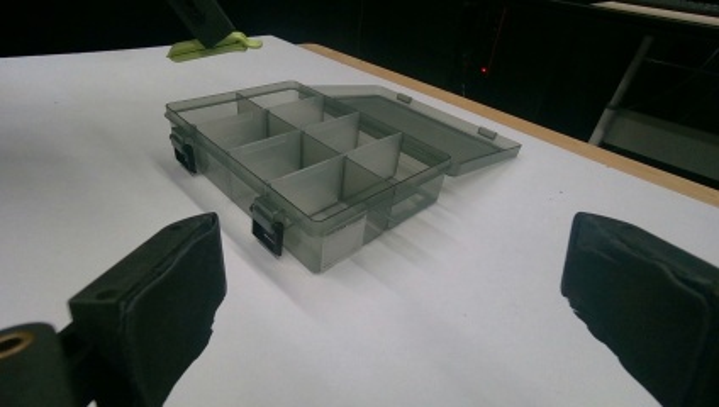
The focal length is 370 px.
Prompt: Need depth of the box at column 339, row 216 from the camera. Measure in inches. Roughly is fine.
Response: 8 in

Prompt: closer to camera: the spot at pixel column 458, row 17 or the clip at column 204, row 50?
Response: the clip at column 204, row 50

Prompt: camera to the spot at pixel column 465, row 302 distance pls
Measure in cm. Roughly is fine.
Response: 21 cm

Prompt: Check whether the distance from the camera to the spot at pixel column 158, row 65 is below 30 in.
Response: yes

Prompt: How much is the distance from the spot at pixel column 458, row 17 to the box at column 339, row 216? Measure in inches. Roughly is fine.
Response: 70 in

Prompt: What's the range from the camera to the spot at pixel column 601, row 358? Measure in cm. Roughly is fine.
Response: 19 cm

